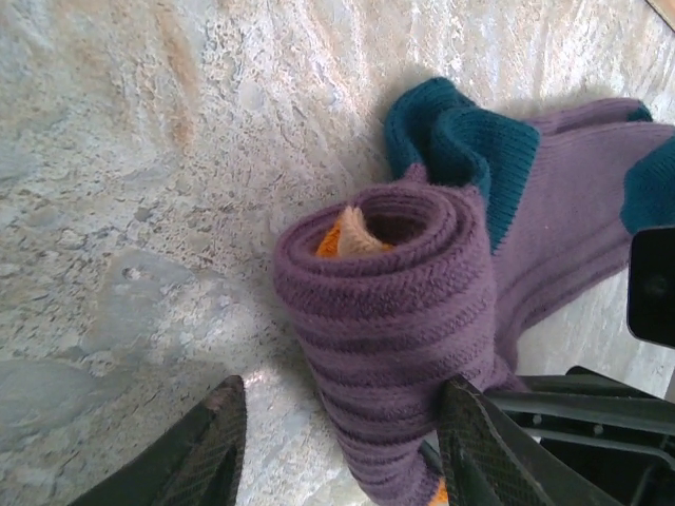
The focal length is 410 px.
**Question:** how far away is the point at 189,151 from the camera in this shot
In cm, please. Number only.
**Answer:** 8.3

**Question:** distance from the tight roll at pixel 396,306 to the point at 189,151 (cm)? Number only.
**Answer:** 5.1

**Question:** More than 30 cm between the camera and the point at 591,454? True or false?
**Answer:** False.

